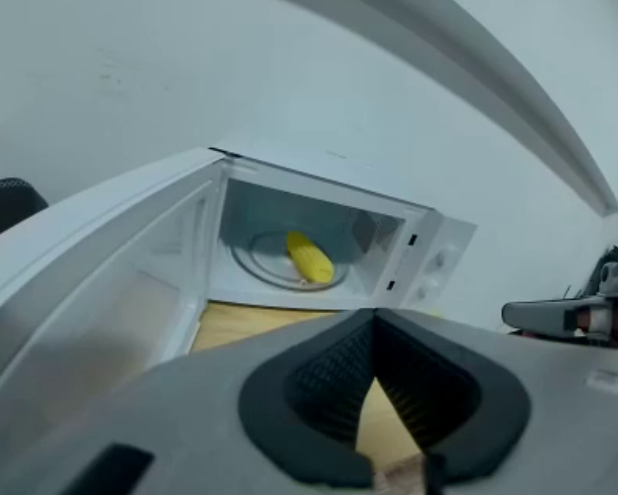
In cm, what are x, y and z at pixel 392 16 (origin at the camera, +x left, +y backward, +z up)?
(-20.3, -44.5, 65.4)

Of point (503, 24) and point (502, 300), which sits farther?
point (502, 300)

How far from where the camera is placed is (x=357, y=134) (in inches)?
24.77

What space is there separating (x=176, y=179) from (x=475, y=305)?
60.01 inches

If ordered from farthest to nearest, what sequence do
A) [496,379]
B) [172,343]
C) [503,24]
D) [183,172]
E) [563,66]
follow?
[563,66]
[503,24]
[172,343]
[183,172]
[496,379]

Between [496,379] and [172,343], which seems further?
[172,343]

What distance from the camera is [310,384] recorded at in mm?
78

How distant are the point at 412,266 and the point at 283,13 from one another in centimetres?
69.0

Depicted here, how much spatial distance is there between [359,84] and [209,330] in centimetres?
67.3

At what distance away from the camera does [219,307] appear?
412mm

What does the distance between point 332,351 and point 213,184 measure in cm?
23.8

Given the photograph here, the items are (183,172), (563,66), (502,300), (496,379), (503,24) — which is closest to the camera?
(496,379)

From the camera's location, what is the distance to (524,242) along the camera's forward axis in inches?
39.59

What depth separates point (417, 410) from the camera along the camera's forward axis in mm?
86

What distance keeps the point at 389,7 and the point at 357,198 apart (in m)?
0.62

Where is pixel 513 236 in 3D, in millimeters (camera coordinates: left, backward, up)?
(-1054, -958, 10)

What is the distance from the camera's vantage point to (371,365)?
108 mm

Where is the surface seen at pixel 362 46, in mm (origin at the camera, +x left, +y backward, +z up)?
(-122, -495, 551)

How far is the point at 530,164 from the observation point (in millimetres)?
751

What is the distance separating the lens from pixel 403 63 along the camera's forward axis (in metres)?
0.52

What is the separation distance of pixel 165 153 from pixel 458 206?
39.99 inches

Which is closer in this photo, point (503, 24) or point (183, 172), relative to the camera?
point (183, 172)

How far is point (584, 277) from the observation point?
5.049 ft
